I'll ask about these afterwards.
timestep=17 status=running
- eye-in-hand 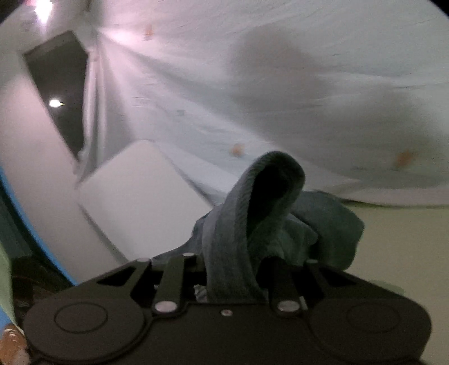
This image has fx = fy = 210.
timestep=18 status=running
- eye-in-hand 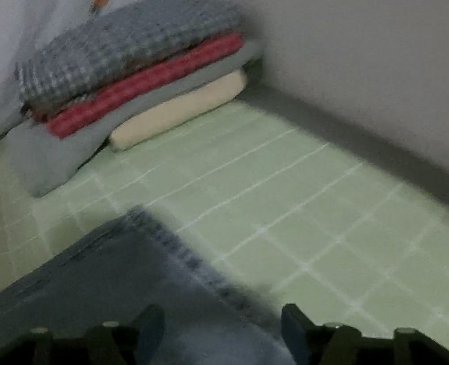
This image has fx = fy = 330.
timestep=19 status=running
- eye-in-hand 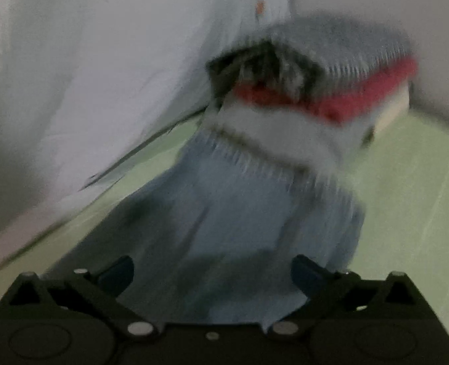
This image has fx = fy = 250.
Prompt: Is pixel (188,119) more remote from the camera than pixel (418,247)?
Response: yes

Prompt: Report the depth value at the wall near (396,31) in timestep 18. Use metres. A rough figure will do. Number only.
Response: 0.27

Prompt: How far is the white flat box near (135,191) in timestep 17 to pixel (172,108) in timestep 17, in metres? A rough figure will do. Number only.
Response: 0.34

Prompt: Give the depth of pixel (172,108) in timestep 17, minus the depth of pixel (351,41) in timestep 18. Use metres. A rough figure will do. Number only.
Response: 0.31

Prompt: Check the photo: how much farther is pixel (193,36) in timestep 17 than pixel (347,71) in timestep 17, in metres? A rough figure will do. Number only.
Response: 0.13

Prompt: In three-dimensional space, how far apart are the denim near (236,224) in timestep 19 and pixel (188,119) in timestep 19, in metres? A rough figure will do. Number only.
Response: 0.24

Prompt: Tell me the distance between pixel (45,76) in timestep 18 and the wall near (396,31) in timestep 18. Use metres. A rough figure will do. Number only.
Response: 0.36

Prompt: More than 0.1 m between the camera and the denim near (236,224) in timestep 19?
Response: yes

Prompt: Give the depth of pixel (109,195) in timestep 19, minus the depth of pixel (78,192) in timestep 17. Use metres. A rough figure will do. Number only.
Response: -0.34

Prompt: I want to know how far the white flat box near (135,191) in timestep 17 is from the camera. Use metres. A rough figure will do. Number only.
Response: 0.74

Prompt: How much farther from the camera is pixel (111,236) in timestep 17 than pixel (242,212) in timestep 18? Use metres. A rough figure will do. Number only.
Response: 0.40

